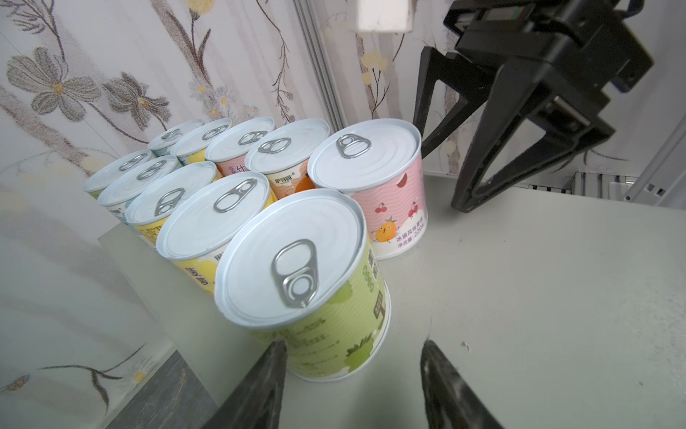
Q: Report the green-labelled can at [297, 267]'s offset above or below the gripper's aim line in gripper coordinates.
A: up: 2.2 cm
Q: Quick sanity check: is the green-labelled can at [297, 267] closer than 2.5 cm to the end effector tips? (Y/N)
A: N
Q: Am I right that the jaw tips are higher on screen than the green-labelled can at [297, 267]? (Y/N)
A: N
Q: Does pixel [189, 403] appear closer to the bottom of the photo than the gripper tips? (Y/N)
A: Y
